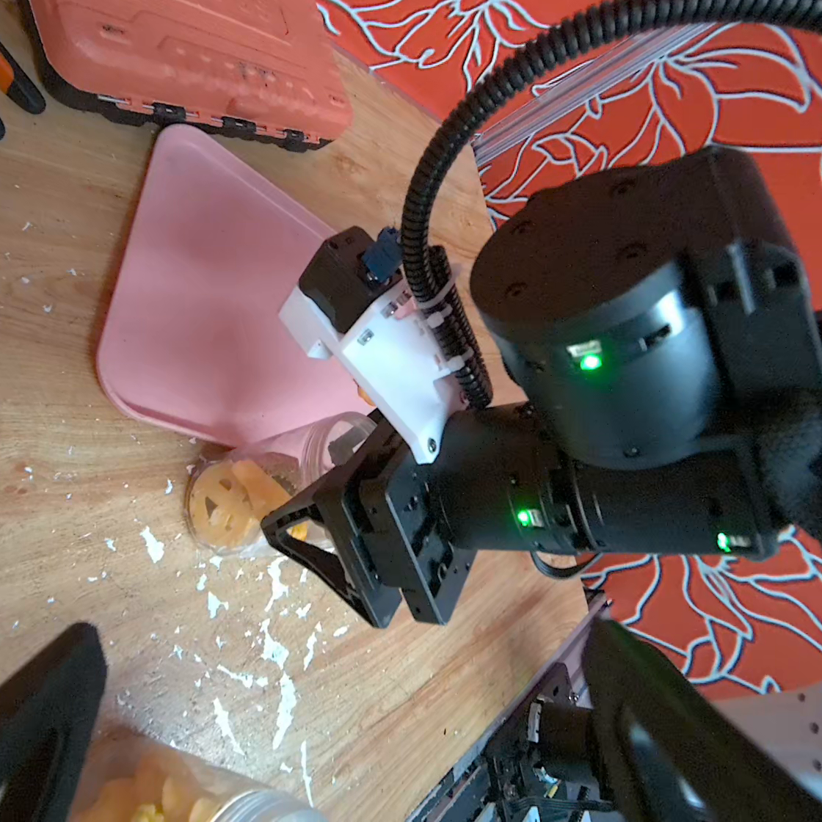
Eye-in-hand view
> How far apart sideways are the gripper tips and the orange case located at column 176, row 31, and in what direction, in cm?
11.0 cm left, roughly.
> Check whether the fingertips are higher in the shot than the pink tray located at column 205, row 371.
No.
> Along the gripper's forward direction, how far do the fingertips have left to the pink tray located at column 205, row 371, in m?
Something like 0.245 m.
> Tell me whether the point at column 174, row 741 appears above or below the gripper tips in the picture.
The point at column 174, row 741 appears below the gripper tips in the picture.
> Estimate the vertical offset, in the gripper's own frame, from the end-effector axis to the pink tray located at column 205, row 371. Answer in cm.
Shift 7.0 cm down.
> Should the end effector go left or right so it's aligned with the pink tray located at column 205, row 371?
For the pink tray located at column 205, row 371, it's left.
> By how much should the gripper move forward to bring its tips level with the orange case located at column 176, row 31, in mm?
331 mm along the approach axis.
